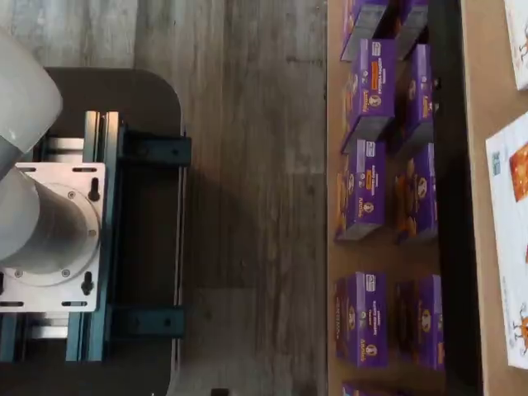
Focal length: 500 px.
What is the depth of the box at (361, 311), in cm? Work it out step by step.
Physical size ~ 13.7 cm
Opposite edges: (361, 272), (361, 366)
Apparent size = 366 - 272 = 94 px
Distance = focal length * physical size / apparent size = 500 * 13.7 / 94 = 72.9 cm
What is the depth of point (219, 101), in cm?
111.5
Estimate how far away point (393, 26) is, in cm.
98.9
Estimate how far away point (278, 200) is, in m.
1.068
